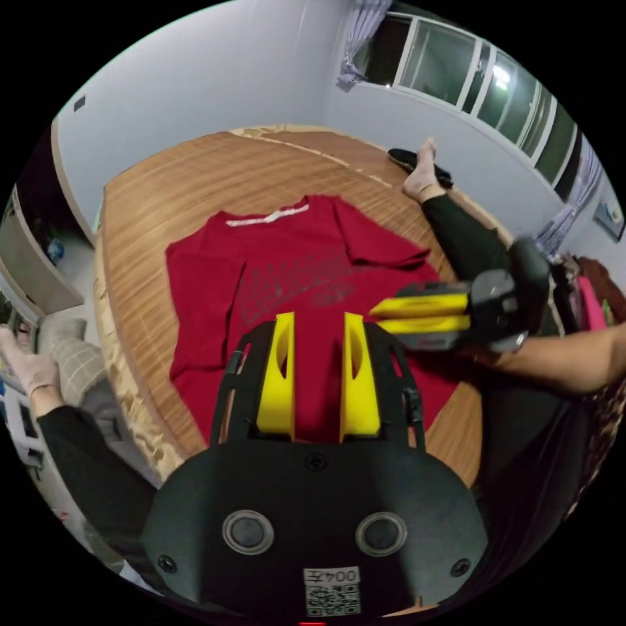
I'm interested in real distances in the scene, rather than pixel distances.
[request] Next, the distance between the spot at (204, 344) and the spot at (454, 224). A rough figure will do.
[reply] Around 61 cm
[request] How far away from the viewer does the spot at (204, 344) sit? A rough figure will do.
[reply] Around 19 cm
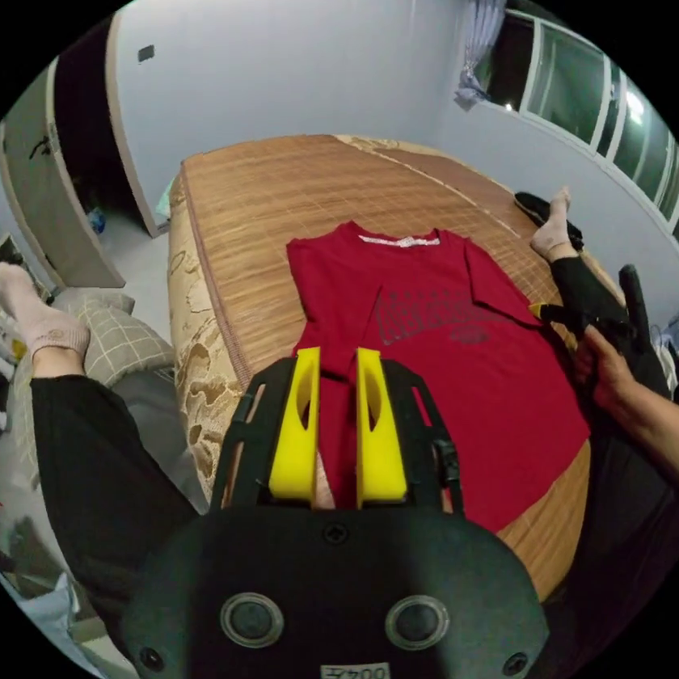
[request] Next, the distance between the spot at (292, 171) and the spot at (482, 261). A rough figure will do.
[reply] Around 60 cm
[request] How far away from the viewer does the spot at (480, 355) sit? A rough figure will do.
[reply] Around 28 cm
